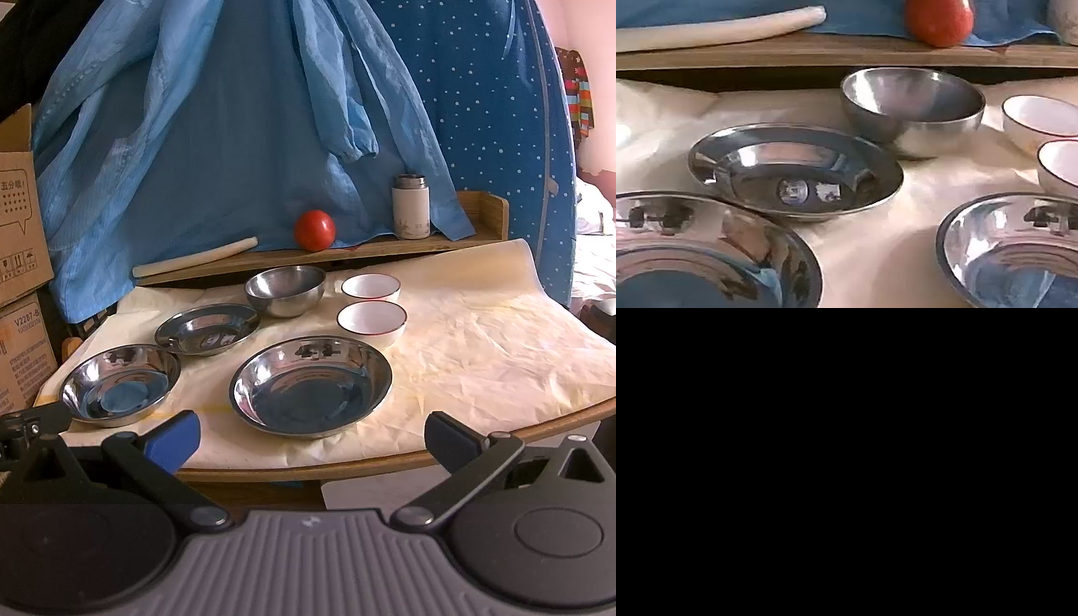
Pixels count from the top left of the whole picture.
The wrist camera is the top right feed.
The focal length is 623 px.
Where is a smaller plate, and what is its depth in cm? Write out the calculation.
Pixel: (794, 171)
Endpoints: (688, 163), (902, 182)
Size in pixels = √((902 - 688)² + (182 - 163)²) = 215 px
Real size ≈ 16.5 cm
Distance = focal length · real size / size in pixels = 623 · 16.5 / 215 = 47.8 cm
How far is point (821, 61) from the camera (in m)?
0.577
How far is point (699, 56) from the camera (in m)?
0.564
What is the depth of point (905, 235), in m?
0.445
